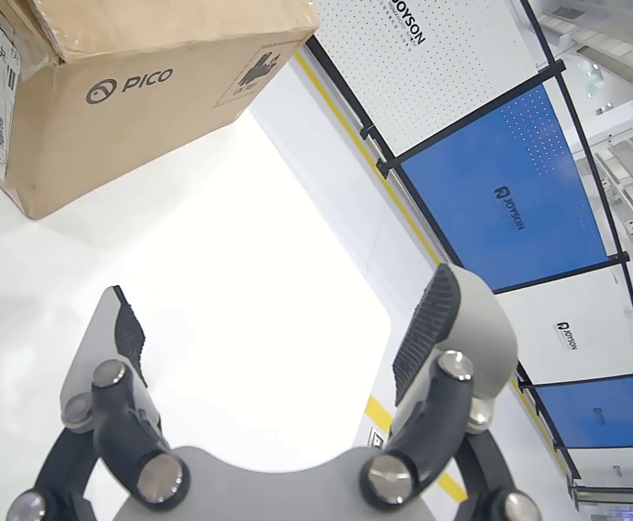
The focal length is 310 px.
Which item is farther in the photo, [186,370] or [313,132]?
[313,132]

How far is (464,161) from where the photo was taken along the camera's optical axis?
2.249 m

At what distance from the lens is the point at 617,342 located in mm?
2679

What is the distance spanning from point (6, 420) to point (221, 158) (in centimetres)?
31.9

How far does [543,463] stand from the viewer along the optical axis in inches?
118.62

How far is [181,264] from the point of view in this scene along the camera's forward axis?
0.984ft

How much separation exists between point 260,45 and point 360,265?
1.499 metres

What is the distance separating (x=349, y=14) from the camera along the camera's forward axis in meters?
1.884

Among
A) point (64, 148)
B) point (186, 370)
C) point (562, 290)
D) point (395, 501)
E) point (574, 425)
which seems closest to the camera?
point (395, 501)

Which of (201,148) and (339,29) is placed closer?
(201,148)

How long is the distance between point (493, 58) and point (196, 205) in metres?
2.194

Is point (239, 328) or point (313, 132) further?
point (313, 132)

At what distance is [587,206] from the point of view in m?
2.137

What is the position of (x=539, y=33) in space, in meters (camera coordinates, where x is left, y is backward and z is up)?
(-1.230, -1.654, 1.243)

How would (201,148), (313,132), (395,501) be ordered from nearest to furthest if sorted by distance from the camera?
(395,501), (201,148), (313,132)

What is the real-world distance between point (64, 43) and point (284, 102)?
5.648ft

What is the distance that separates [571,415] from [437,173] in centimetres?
312.7

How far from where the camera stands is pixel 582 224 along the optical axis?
7.285 feet

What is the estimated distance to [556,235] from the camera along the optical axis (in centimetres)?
234.6

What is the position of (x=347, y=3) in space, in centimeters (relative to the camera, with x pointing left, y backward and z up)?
(-19.4, -184.9, 159.4)

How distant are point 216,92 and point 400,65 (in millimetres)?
2140

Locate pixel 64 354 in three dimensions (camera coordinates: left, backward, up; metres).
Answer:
(0.188, -0.210, -0.072)

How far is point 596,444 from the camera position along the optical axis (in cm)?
347.5
